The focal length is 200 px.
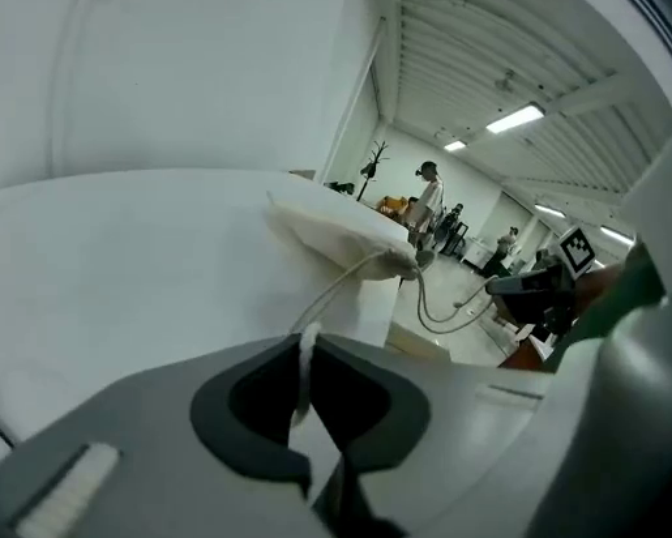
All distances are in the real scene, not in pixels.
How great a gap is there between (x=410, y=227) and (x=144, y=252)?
2593 mm

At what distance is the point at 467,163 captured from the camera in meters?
4.722

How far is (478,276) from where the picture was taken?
17.150 feet

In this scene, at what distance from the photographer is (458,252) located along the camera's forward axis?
19.076ft

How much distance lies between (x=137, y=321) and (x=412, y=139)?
6.400 m

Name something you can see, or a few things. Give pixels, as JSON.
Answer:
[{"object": "cord", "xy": [333, 293]}, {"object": "bag", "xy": [328, 233]}]

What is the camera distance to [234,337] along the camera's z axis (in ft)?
0.534

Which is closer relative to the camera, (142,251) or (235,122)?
(142,251)

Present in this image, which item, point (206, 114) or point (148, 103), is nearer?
point (148, 103)

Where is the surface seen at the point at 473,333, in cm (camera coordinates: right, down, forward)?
(197.9, 96.8, 263.3)

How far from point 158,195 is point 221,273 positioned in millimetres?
246

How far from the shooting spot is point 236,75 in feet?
1.343

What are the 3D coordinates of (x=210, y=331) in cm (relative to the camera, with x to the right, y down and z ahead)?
(-11.0, 6.0, 15.5)

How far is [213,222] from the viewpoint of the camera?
10.69 inches

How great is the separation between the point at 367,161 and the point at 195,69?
5258 millimetres

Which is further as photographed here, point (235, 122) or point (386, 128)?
point (386, 128)

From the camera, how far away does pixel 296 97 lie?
0.776m

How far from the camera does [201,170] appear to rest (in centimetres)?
44.3
